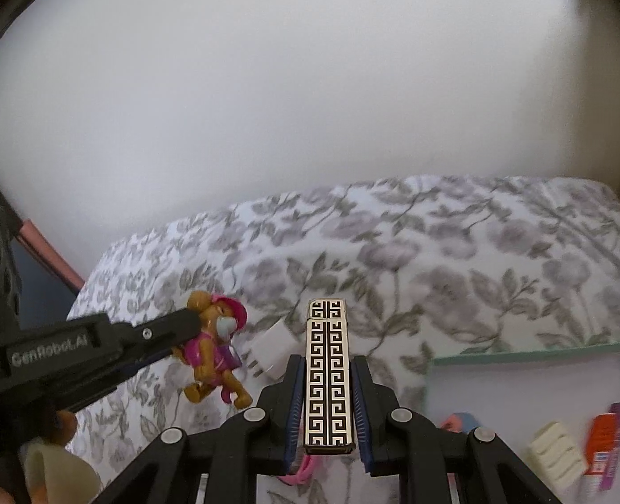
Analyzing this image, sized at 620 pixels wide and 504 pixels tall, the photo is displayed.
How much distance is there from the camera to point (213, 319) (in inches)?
6.15

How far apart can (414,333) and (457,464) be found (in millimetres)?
182

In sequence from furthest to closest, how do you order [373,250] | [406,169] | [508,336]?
[406,169] > [373,250] > [508,336]

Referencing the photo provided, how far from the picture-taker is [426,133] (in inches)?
13.63

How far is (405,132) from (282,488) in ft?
1.476

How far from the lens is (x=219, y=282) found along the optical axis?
370 mm

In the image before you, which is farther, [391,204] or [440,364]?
[391,204]

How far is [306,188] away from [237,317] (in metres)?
0.317

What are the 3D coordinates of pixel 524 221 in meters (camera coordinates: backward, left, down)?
(-0.260, -0.259, -0.048)

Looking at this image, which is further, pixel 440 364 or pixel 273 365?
pixel 273 365

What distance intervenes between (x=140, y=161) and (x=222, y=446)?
2.124 ft

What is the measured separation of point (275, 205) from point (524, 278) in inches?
14.71

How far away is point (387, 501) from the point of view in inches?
5.38

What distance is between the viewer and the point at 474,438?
56 mm

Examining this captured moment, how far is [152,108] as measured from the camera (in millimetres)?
420

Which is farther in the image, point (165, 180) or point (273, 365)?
point (165, 180)

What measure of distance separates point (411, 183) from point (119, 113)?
60.3 cm

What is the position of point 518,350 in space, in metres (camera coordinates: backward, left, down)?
(-0.177, -0.183, 0.079)

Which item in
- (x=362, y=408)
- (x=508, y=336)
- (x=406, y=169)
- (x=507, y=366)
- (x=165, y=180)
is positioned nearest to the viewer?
(x=362, y=408)

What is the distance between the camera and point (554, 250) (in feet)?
0.720

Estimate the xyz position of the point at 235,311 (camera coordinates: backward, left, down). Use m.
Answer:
(-0.175, 0.050, 0.038)

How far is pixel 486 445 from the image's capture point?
0.168ft

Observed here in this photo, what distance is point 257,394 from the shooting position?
239 millimetres
